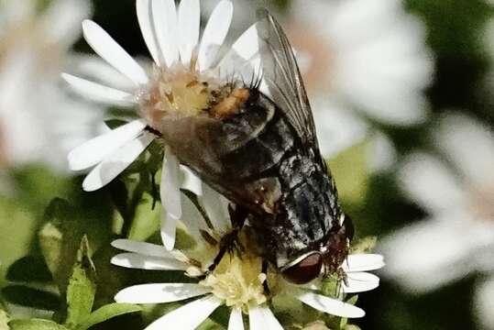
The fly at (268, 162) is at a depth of 0.067 metres.
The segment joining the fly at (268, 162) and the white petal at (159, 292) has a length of 0.007 metres.
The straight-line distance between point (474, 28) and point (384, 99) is 0.007 metres.
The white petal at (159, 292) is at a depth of 0.066 metres.
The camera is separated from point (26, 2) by 0.092 metres.
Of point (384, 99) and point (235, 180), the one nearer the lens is point (235, 180).
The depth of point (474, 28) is 0.094 metres.
